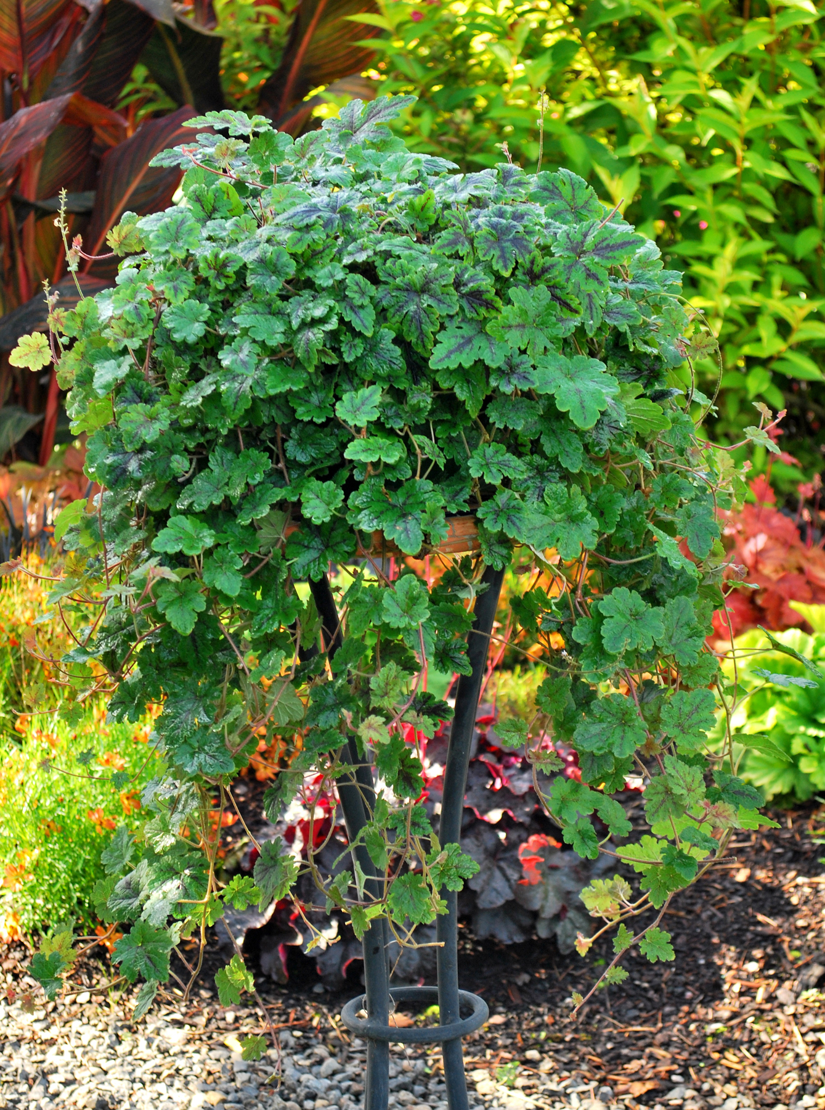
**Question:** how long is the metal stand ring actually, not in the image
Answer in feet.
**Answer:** I'd say 0.5 ft.

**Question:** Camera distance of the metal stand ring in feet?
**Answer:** Estimated at 4.8 ft.

